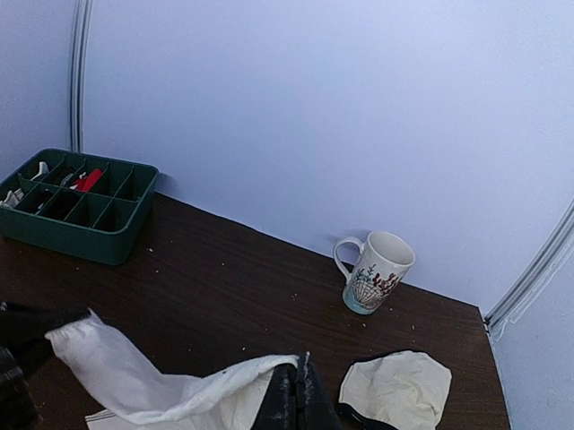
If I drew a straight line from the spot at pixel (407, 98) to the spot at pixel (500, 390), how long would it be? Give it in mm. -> About 591 millimeters.
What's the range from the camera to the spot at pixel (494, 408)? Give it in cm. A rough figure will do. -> Depth: 40 centimeters.
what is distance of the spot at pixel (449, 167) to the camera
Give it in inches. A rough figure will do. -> Around 20 inches.
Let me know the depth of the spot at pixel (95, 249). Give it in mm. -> Somewhere near 423 millimeters.
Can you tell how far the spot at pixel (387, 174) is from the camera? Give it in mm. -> Estimated at 550 millimeters.
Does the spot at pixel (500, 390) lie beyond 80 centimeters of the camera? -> Nope
